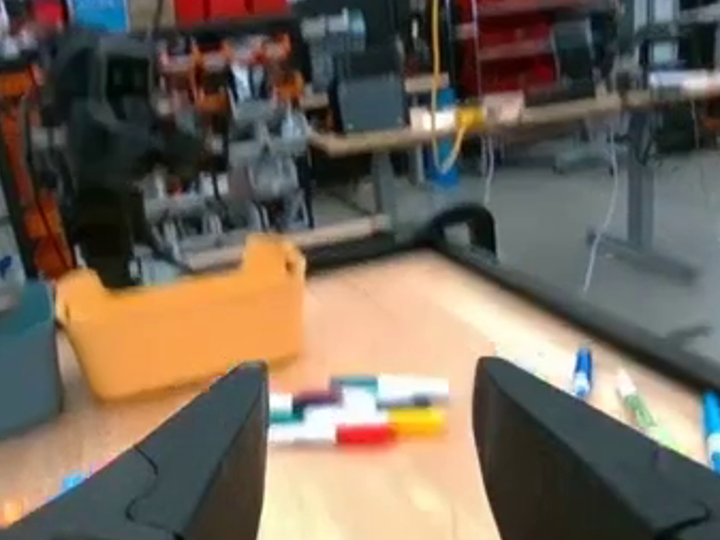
The range from the camera to pixel (609, 210) is 3.8 metres.
The camera sees pixel (11, 24) at a depth of 2.5 metres.
The estimated distance from pixel (699, 267) to pixel (60, 395) is 2.9 metres.
Pixel (60, 395) is at a depth of 0.5 metres.
The estimated depth of pixel (699, 267) from the camera is 3.0 metres.
The difference in camera distance, pixel (642, 171) minus pixel (169, 48), is 0.8 metres.
